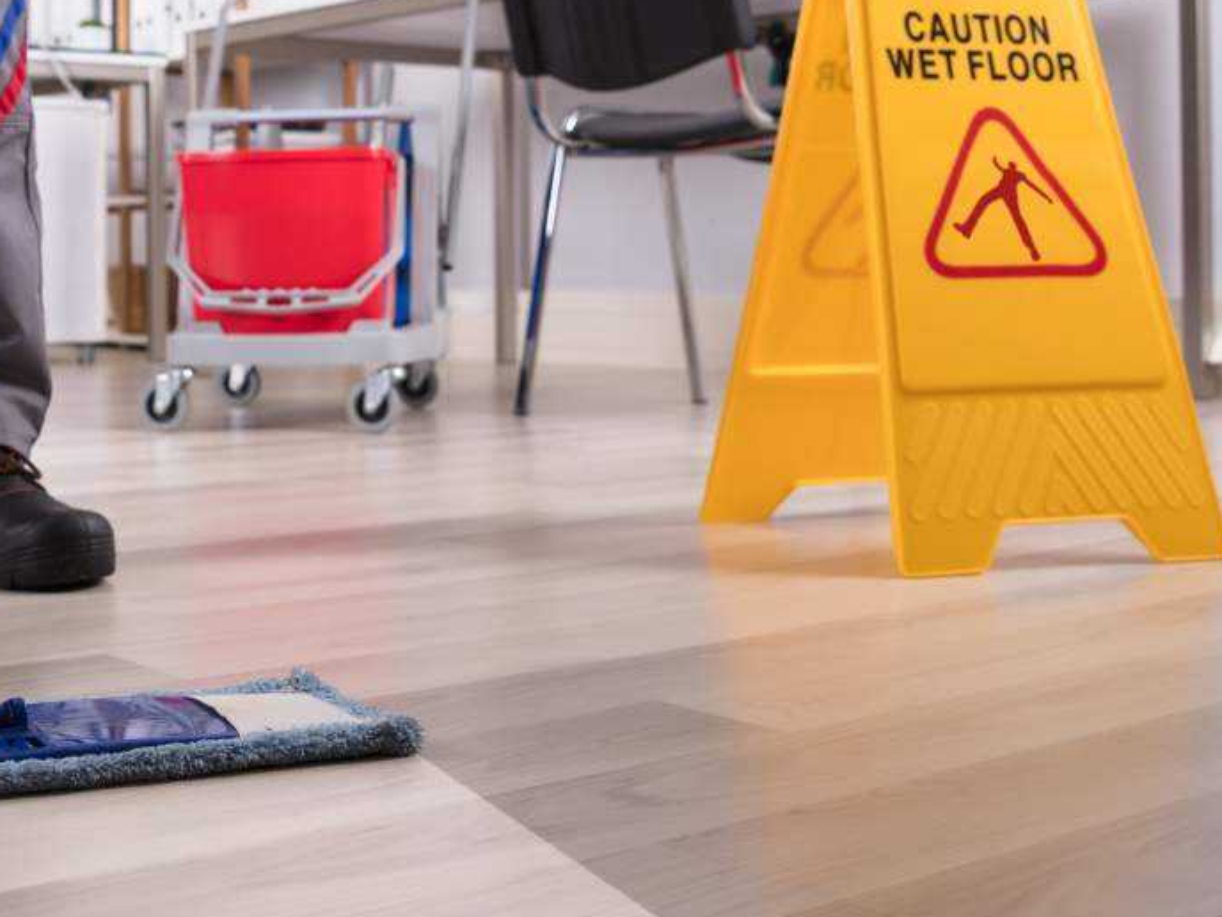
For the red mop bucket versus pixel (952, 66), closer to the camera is pixel (952, 66).
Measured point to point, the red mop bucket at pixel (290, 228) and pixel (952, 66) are 4.5 ft apart.
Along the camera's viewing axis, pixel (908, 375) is 9.3 ft out.
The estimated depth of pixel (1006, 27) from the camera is 9.6 ft.
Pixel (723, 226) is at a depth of 16.7 ft.
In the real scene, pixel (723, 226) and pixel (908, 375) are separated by 7.6 ft, point to point.
